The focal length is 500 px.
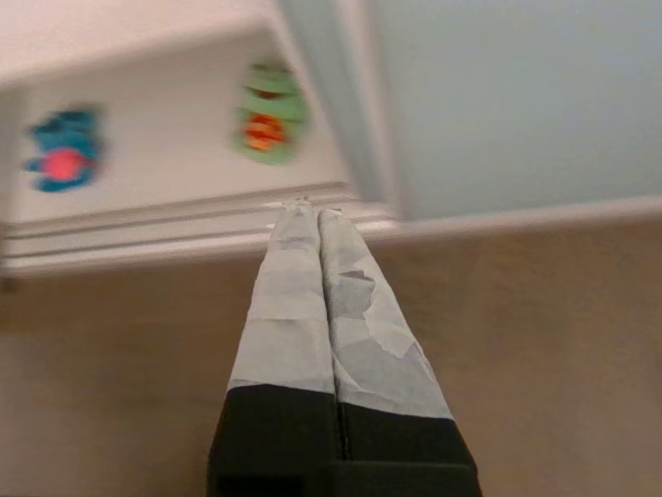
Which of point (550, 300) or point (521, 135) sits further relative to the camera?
point (550, 300)

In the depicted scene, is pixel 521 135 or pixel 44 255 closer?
pixel 521 135

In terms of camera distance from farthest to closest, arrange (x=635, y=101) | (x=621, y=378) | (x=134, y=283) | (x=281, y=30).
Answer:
(x=134, y=283), (x=621, y=378), (x=635, y=101), (x=281, y=30)

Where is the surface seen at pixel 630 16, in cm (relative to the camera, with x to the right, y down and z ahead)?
(21.8, -17.0, 39.2)

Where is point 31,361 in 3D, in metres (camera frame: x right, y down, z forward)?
(-0.659, 0.248, 1.017)

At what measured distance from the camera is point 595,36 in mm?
411

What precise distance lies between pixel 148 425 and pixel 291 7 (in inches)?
33.26

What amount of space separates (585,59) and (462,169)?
221 millimetres

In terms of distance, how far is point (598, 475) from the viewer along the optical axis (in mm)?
825

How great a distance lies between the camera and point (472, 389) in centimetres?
88.1

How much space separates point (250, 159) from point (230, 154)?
43 mm

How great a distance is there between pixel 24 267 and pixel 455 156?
908mm

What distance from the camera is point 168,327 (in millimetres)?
985

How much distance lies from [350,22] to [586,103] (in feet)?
0.92

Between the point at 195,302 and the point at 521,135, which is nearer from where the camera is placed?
the point at 521,135

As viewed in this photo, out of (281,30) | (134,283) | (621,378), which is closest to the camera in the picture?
(281,30)

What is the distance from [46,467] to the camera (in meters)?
0.96

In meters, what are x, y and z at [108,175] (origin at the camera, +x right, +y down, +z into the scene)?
(-0.465, -0.153, 0.990)

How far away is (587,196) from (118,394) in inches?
35.92

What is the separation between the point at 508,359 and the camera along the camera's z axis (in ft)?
2.90

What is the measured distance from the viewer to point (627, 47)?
43.0 cm

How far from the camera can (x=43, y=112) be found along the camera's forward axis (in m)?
1.05

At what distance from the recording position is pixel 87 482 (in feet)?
3.08
